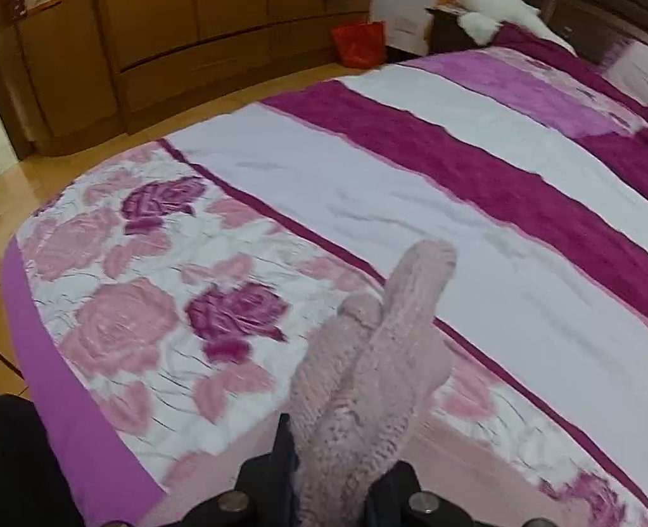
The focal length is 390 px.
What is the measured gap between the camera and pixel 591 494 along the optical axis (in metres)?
0.23

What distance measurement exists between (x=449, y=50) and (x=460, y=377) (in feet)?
5.86

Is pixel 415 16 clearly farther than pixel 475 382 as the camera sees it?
Yes

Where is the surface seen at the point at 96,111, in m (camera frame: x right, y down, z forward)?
(-1.028, -0.744, 1.476)

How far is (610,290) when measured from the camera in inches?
15.17

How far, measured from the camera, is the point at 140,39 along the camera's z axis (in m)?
1.35

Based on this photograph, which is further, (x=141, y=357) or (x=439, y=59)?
(x=439, y=59)

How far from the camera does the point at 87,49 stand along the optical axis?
125.8 cm

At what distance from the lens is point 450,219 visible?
45.3cm

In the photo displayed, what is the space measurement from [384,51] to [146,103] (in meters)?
1.46

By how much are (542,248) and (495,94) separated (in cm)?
58.7

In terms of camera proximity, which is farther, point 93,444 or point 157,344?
point 157,344

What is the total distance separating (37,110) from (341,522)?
1.96m

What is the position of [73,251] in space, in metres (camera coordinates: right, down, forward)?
(-0.307, -0.027, 0.408)

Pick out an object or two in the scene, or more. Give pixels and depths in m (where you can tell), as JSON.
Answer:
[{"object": "sweater", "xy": [375, 375]}, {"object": "bed", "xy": [465, 210], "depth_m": 0.469}]

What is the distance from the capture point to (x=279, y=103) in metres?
0.69

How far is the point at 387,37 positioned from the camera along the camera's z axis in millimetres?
2166

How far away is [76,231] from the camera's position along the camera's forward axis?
43.4 cm
